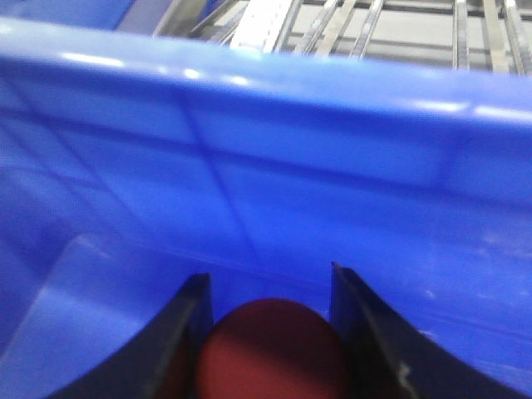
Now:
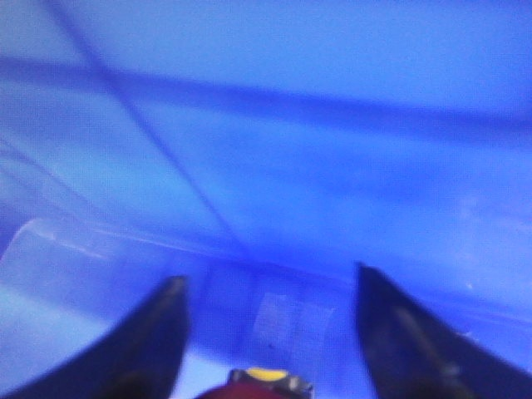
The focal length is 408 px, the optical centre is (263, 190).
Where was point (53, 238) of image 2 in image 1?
[99, 249]
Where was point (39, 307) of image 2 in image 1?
[87, 306]
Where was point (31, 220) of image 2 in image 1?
[79, 235]
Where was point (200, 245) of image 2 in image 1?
[222, 258]
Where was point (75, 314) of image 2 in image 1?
[117, 312]
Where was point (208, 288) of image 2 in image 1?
[227, 293]
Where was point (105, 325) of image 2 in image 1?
[142, 321]
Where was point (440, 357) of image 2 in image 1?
on the gripper
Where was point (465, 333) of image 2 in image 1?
[427, 330]
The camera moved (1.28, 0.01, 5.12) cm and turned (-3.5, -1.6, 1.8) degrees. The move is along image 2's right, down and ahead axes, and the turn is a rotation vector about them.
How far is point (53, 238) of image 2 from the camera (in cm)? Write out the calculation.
Same point in image 1: (99, 249)
Lens distortion: small
Without the rotation = (99, 249) rotated by (3.5, 1.6, -1.8) degrees = (115, 228)
Disparity in x = 115 - 53 = 62 px
Pixels from centre = 115 - 263 = -148 px
Depth = (focal length × move right - pixels from centre × move ahead) / disparity = (408 × 1.28 - (-148) × 5.12) / 62 = (522.24 - (-757.76)) / 62 = 1280 / 62 = 20.6 cm
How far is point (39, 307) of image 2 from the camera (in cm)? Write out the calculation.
Same point in image 1: (87, 306)
Lens distortion: small
Without the rotation = (87, 306) rotated by (3.5, 1.6, -1.8) degrees = (106, 283)
Disparity in x = 106 - 39 = 67 px
Pixels from centre = 106 - 263 = -157 px
Depth = (focal length × move right - pixels from centre × move ahead) / disparity = (408 × 1.28 - (-157) × 5.12) / 67 = (522.24 - (-803.84)) / 67 = 1326.08 / 67 = 19.8 cm
